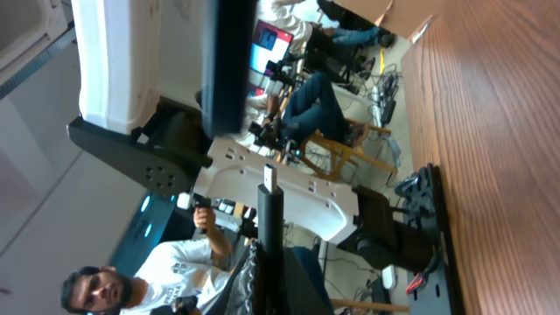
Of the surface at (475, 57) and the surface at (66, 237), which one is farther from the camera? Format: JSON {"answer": "surface at (66, 237)"}
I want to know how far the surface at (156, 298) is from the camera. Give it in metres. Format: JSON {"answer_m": 1.31}
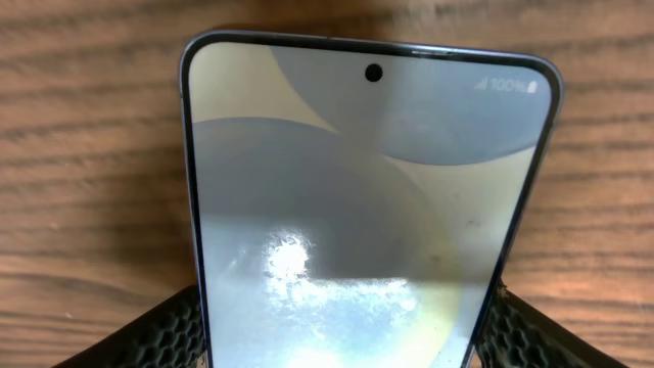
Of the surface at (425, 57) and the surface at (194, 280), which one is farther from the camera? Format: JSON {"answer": "surface at (194, 280)"}
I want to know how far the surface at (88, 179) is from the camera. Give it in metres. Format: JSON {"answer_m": 0.08}
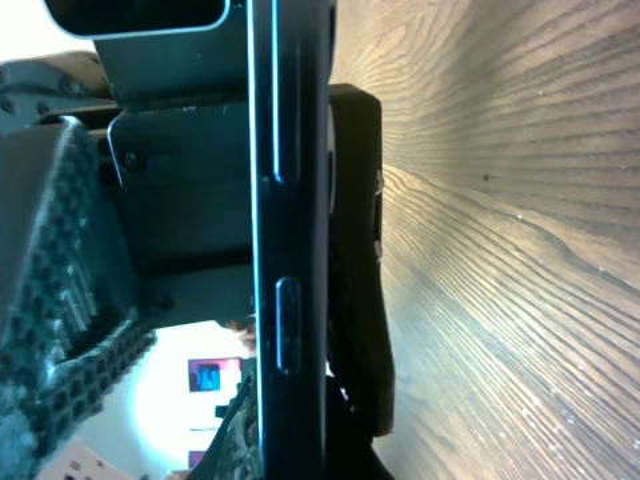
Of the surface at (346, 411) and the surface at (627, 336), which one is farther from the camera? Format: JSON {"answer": "surface at (627, 336)"}
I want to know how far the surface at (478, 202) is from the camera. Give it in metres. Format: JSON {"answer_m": 0.25}
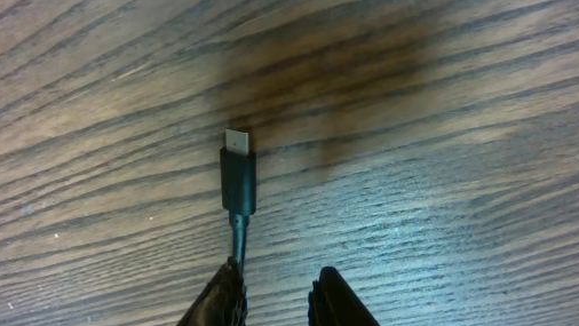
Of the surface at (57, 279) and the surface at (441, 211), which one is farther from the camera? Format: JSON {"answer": "surface at (57, 279)"}
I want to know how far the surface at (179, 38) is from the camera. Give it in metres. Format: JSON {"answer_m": 0.11}
